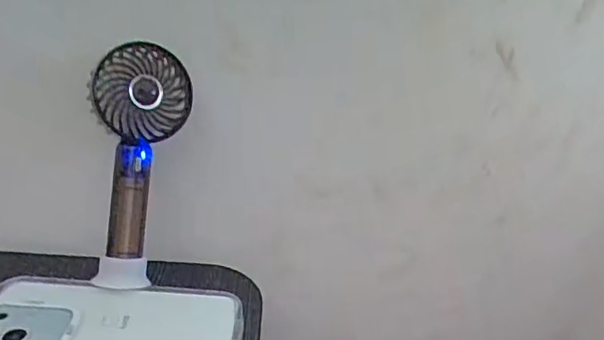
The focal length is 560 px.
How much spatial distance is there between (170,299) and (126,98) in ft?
0.470

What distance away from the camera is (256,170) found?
50.0cm

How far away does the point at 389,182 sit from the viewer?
509 millimetres

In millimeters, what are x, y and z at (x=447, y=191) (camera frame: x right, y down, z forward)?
(142, 20, 543)

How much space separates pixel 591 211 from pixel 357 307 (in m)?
0.272

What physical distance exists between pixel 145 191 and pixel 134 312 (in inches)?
3.34

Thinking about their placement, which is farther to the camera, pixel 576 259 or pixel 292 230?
pixel 576 259

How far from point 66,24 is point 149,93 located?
13.6 centimetres

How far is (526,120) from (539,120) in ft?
0.048

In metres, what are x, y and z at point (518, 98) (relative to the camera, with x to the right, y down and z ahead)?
(0.199, -0.066, 0.514)

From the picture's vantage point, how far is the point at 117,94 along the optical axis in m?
0.392

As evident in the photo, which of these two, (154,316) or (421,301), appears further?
(421,301)

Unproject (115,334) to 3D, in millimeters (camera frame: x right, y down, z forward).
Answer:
(-118, 104, 352)

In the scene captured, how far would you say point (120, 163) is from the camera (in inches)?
15.54

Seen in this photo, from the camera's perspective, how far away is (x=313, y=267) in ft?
1.887

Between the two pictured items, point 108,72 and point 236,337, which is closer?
point 236,337

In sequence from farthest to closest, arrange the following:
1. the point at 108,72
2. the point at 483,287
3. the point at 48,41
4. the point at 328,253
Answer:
the point at 483,287
the point at 328,253
the point at 48,41
the point at 108,72

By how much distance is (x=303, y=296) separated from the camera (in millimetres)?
591

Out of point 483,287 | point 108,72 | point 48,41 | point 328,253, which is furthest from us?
point 483,287

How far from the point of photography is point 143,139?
40.0 centimetres

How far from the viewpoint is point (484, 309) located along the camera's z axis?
635mm

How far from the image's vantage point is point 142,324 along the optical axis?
36.1cm

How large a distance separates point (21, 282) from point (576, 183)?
51.9 centimetres
